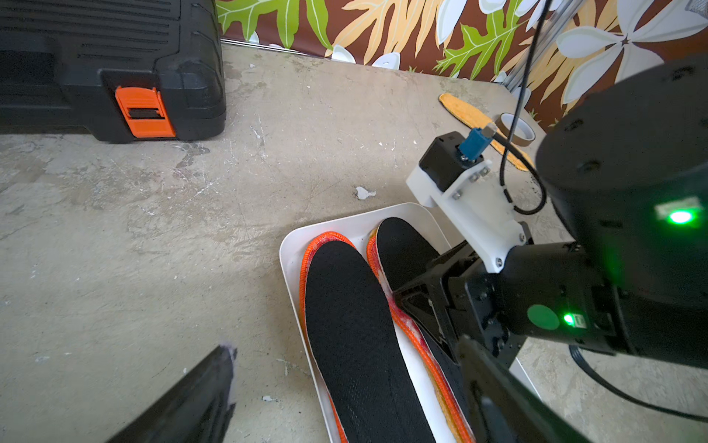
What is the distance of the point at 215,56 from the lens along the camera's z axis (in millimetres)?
289

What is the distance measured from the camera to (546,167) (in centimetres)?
9.8

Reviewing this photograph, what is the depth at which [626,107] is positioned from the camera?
8.8 cm

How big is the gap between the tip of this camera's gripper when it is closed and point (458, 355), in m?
0.044

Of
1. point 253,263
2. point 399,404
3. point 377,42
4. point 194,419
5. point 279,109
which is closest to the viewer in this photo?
point 194,419

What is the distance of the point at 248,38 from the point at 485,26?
0.533 m

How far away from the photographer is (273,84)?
417 millimetres

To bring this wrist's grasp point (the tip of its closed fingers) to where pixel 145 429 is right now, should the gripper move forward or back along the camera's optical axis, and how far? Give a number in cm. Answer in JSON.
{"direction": "back", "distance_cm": 3.7}

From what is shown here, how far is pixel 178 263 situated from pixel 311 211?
14.4 cm

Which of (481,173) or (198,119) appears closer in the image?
(481,173)

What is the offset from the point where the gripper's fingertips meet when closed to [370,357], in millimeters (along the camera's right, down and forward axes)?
(16, 61, 115)

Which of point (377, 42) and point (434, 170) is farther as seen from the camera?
point (377, 42)

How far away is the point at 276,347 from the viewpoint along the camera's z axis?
222 millimetres

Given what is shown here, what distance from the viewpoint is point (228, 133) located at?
13.18 inches

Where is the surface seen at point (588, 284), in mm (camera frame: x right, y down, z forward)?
(119, 31, 125)

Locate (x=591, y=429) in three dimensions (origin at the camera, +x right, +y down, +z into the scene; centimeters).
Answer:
(25.4, 21.0, 26.2)

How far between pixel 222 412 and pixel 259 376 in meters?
0.139

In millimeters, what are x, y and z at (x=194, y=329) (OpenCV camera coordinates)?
(-135, 90, 212)

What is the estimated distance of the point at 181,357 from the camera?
0.200m

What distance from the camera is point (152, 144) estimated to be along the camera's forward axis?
0.293 metres

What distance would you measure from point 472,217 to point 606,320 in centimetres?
7.9

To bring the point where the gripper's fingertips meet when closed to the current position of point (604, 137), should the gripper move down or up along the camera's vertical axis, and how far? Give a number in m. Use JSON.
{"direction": "up", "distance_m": 0.077}

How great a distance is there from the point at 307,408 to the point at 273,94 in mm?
400

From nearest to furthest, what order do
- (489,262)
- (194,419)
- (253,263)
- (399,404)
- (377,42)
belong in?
(194,419) < (489,262) < (399,404) < (253,263) < (377,42)

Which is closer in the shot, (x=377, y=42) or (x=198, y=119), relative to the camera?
(x=198, y=119)

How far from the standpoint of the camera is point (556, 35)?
0.638 meters

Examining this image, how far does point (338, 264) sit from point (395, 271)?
0.065 m
